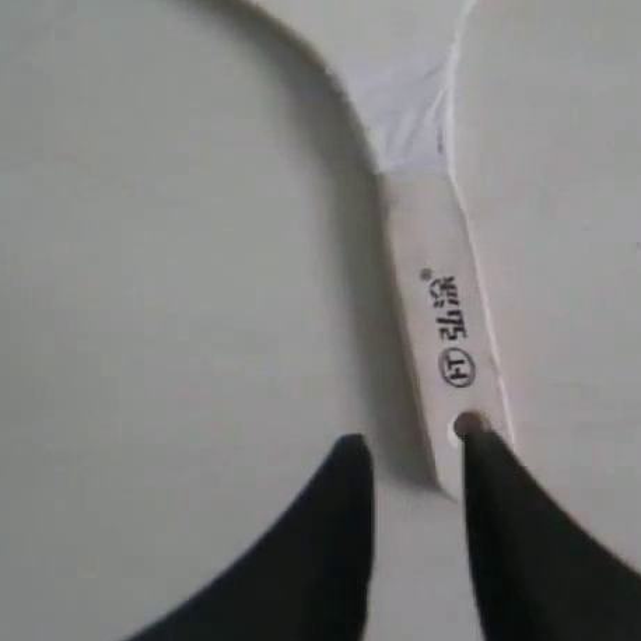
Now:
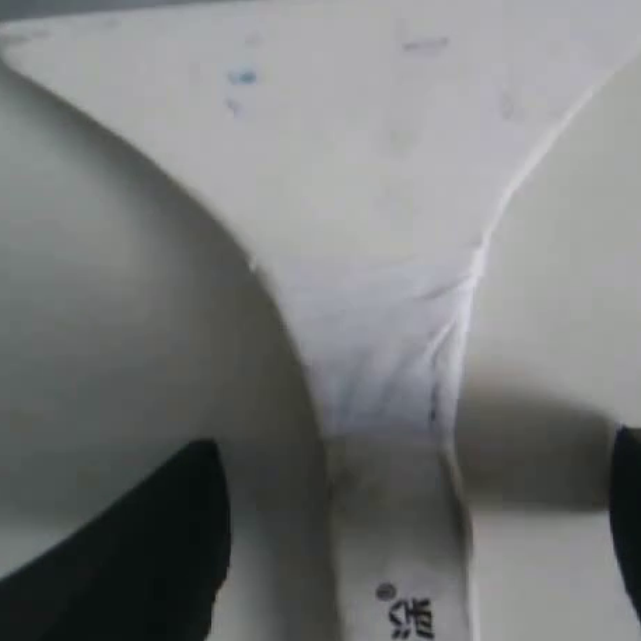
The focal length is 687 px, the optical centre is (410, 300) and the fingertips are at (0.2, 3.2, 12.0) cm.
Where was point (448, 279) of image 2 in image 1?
[437, 63]
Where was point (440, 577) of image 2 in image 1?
[457, 258]
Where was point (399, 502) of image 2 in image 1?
[426, 211]
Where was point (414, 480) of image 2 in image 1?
[433, 195]
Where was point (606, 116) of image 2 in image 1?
out of view
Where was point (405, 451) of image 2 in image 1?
[426, 176]
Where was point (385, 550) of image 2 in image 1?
[422, 245]
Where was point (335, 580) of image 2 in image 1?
[394, 270]
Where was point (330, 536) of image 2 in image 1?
[388, 243]
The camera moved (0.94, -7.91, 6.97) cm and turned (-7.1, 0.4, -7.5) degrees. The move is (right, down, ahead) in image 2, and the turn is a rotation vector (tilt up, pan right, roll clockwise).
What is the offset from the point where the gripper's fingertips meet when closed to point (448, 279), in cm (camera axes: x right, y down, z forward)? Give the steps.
In image 1: (437, 63)
Lens distortion: small
Without the rotation = (437, 63) rotated by (7.1, -0.4, 7.5) degrees = (472, -31)
Shift in y = -31 - 279 = -310 px
Pixels from centre = -31 - 300 = -331 px
Depth = (focal length * move down - pixels from centre * move ahead) / shift = (687 * (-7.91) - (-331) * 6.97) / (-310) = (-5434.17 - (-2307.07)) / (-310) = -3127.1 / (-310) = 10.1 cm
Right of the camera = (x - centre x) * depth / focal length = (448 - 410) * 10.1 / 687 = 0.6 cm
Down from the camera = (y - centre y) * depth / focal length = (279 - 300) * 10.1 / 687 = -0.3 cm
From the fingertips = (right, down, depth) - fingertips = (0.6, -0.3, 10.1) - (0.2, 3.2, 12.0) = (0.4, -3.5, -1.9) cm
Is that point where the fingertips would close? no
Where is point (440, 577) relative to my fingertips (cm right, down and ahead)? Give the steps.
In image 1: (457, 258)
Lens distortion: small
Without the rotation = (457, 258) rotated by (7.1, -0.4, 7.5) degrees = (464, 178)
Shift in y = 178 - 577 = -399 px
Pixels from centre = 178 - 300 = -122 px
Depth = (focal length * move down - pixels from centre * move ahead) / shift = (687 * (-7.91) - (-122) * 6.97) / (-399) = (-5434.17 - (-850.34)) / (-399) = -4583.83 / (-399) = 11.5 cm
Right of the camera = (x - centre x) * depth / focal length = (440 - 410) * 11.5 / 687 = 0.5 cm
Down from the camera = (y - centre y) * depth / focal length = (577 - 300) * 11.5 / 687 = 4.6 cm
From the fingertips = (right, down, depth) - fingertips = (0.5, 4.6, 11.5) - (0.2, 3.2, 12.0) = (0.3, 1.4, -0.5) cm
Is that point where the fingertips would close? maybe
